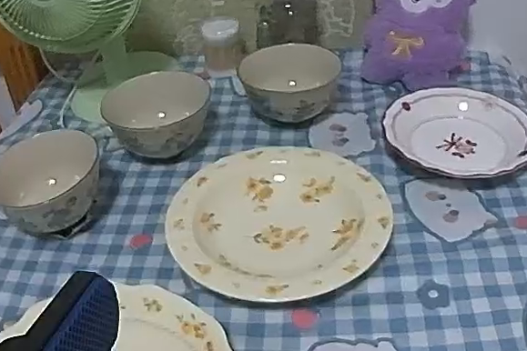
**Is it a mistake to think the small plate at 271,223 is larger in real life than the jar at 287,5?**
no

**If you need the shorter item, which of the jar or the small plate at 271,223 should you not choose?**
the small plate

